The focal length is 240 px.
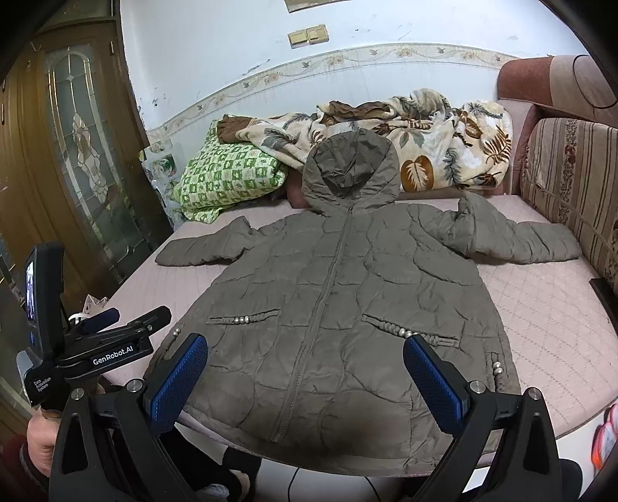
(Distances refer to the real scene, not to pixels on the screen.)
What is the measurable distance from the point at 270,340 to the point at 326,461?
179 mm

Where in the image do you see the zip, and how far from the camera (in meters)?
(321, 305), 0.354 meters

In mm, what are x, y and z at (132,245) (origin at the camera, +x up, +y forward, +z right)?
(113, 1028, -926)

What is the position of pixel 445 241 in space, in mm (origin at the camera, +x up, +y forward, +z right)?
(46, 395, 271)

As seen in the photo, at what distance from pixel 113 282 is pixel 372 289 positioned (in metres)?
1.212

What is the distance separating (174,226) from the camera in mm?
1168

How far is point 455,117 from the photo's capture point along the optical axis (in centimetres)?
60.3

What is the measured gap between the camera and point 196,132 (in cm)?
104.8

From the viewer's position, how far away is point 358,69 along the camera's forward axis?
718 millimetres

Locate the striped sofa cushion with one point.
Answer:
(572,174)

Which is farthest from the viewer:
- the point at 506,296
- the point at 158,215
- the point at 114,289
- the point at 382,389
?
the point at 158,215

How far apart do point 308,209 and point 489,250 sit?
599mm

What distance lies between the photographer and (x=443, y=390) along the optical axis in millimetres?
66

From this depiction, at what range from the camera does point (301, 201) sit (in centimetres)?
82.5

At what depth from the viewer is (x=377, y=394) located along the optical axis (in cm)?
22.0

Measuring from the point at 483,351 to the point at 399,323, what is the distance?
12.0cm

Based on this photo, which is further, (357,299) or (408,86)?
(408,86)

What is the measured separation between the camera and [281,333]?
32.2 cm

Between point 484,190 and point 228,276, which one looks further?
point 484,190
